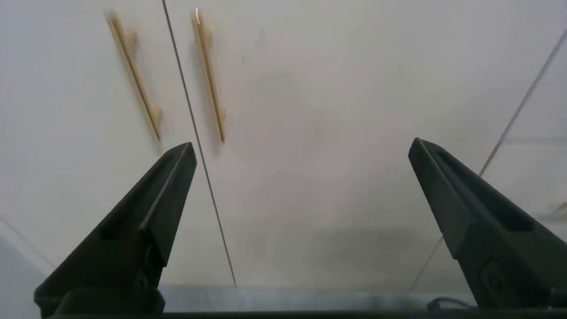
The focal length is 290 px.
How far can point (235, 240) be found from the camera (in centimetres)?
52.0

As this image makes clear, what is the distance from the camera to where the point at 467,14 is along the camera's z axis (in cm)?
25.3

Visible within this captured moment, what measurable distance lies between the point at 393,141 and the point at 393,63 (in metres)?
0.103

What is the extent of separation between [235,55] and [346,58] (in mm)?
111

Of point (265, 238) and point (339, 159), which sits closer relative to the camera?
point (339, 159)

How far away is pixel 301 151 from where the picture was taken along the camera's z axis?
14.50 inches

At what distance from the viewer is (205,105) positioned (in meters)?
0.324

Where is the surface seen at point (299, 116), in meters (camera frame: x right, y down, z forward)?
(0.022, -0.054, 0.332)

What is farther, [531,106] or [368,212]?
[368,212]

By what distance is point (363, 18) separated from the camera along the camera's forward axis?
25.7 centimetres

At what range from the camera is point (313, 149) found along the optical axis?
0.366 m

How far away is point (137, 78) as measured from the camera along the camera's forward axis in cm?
29.5

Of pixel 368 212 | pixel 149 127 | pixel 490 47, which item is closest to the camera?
pixel 490 47

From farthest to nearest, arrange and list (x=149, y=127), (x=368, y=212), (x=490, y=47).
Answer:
(x=368, y=212)
(x=149, y=127)
(x=490, y=47)

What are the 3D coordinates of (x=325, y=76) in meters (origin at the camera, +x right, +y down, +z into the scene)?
(0.046, -0.090, 0.298)

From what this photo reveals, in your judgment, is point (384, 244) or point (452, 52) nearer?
point (452, 52)

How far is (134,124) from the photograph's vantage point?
0.344m

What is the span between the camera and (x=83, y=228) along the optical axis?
49.6cm

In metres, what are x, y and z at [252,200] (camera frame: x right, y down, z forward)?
(-0.044, 0.057, 0.440)

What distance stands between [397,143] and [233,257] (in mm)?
379

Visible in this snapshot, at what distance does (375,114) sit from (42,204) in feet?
1.693

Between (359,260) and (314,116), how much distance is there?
0.359m

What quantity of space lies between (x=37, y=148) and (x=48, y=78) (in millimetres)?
121
